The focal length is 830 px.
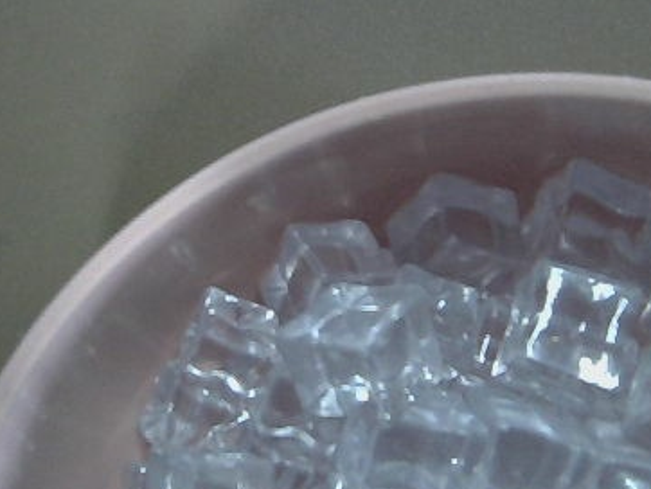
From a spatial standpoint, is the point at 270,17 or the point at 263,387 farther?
the point at 270,17

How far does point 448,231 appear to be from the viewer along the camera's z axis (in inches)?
7.29

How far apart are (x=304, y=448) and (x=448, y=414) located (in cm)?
3.1

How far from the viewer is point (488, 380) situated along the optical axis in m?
0.176

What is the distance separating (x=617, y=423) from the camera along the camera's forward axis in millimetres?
174

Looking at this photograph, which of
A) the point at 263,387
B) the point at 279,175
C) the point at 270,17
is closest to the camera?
the point at 279,175

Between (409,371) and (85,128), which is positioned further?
(85,128)

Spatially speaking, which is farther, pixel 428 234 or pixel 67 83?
pixel 67 83

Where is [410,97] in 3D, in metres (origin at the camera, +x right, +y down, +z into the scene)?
(0.013, -0.023, 0.128)

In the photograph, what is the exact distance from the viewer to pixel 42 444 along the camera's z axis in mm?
153

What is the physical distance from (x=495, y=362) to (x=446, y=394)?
0.47 inches

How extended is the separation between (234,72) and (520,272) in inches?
3.82

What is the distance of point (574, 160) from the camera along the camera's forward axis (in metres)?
0.170

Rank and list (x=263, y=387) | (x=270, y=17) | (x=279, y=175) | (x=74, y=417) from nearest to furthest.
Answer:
(x=279, y=175)
(x=74, y=417)
(x=263, y=387)
(x=270, y=17)

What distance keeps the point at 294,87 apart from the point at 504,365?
0.096m

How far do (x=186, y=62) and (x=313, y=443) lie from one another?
0.109 metres

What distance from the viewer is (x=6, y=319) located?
23.2 centimetres

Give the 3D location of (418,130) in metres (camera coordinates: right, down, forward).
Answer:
(0.016, -0.019, 0.140)

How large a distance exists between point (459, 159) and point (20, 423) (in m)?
0.097

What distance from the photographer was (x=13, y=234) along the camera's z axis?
0.229 meters

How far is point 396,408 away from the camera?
17.4 cm

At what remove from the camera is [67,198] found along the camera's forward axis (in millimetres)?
228

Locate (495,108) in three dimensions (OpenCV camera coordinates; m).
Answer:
(0.027, -0.022, 0.135)
